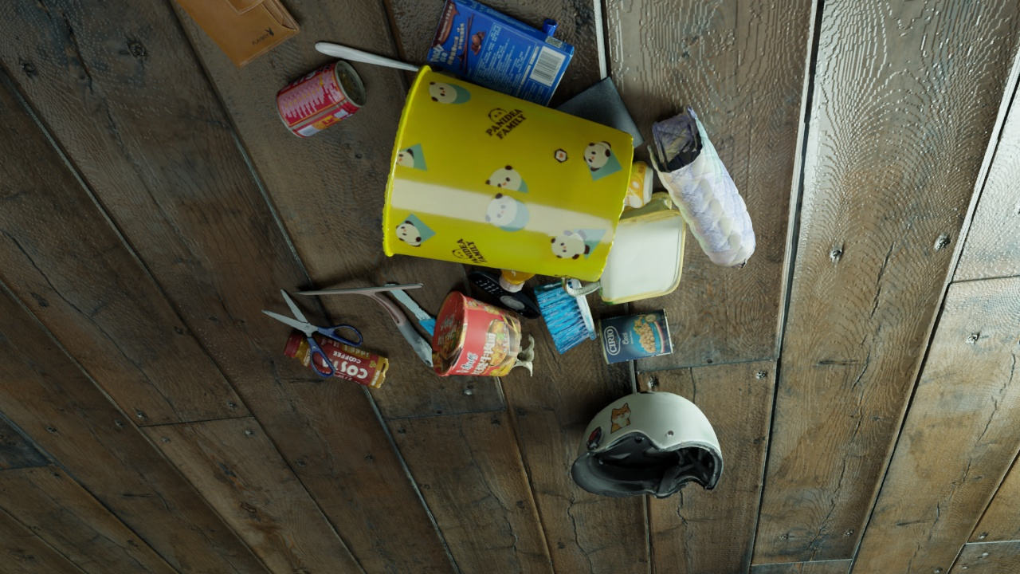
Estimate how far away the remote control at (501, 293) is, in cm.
116.0
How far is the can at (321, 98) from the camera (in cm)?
90.6
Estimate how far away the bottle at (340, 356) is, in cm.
126.9
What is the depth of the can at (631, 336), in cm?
119.9
